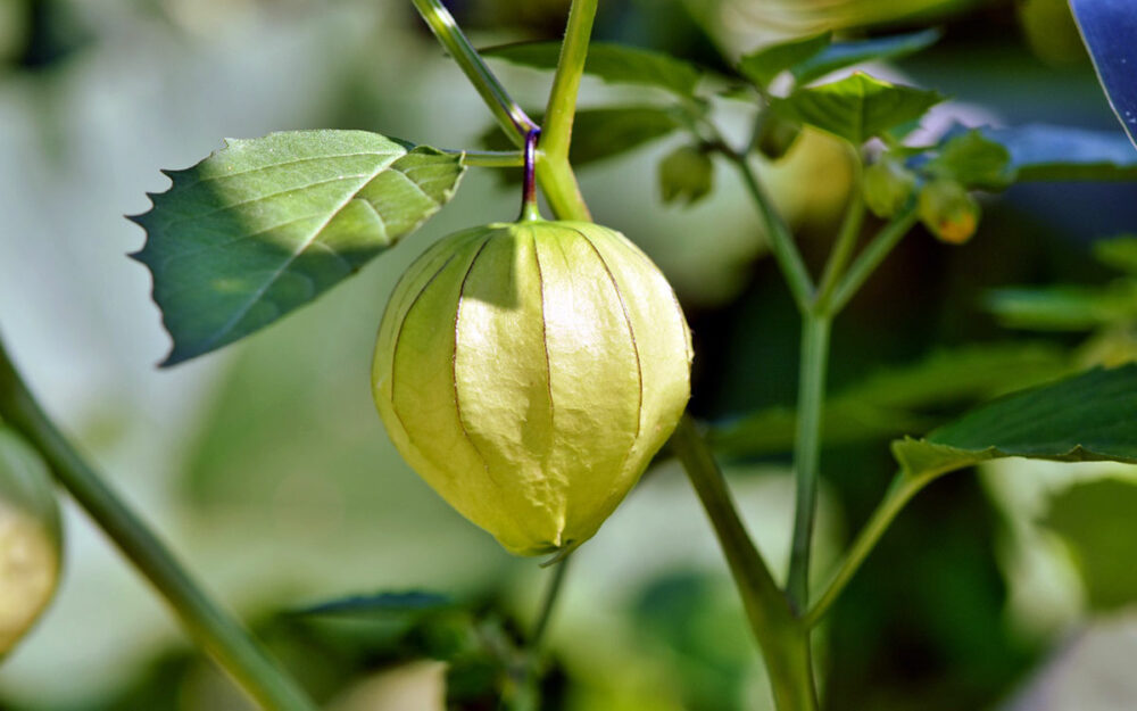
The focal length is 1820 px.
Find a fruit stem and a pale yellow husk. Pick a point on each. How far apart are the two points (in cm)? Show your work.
Fruit stem: at (530, 179), depth ≈ 19.9 cm
Pale yellow husk: at (533, 375), depth ≈ 19.7 cm
Difference in the image plane ≈ 2.2 cm
Depth difference = 19.9 - 19.7 = 0.2 cm
Distance = √(difference in the image plane² + depth difference²) = √(2.2² + 0.2²) = 2.2 cm
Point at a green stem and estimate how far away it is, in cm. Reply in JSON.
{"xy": [808, 453], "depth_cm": 24.1}
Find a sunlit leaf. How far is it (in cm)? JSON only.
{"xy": [281, 226], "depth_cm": 17.7}
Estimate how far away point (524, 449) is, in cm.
20.2
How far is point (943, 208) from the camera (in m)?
0.238
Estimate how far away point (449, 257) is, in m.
0.203
